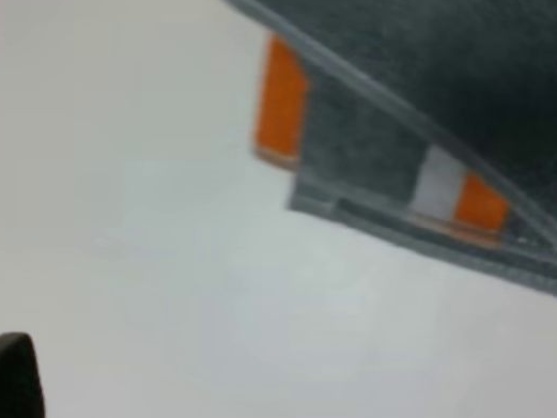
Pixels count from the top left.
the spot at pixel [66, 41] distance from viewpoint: 0.24 metres
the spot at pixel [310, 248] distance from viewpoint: 0.22 metres
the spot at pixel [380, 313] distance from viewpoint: 0.22 metres
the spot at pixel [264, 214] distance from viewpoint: 0.23 metres
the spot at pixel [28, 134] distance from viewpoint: 0.25 metres
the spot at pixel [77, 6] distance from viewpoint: 0.23 metres
